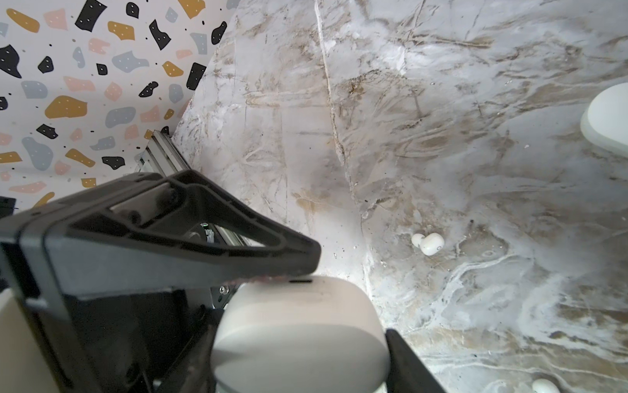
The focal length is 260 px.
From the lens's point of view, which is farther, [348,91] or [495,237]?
[348,91]

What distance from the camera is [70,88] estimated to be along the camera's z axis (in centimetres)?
44.2

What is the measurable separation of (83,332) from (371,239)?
9.72 inches

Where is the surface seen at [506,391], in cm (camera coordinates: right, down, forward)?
(15.2, 14.4, 21.5)

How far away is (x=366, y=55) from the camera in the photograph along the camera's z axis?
328 mm

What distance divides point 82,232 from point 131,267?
0.018 m

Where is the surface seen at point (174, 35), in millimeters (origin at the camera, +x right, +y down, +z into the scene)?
(-281, -301, 504)

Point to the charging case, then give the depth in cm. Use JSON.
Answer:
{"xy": [296, 339], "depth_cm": 8.0}

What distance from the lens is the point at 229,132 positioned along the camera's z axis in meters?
0.440

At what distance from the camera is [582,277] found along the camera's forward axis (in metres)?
0.205

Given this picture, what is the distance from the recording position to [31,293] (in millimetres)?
84

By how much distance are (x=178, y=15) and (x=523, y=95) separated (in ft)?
1.872

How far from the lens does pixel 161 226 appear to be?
103 millimetres

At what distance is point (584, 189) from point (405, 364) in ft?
0.755

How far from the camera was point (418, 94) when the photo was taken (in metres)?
0.288

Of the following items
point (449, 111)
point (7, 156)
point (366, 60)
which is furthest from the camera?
point (7, 156)

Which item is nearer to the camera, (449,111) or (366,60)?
(449,111)

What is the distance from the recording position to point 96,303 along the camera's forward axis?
8.9 cm
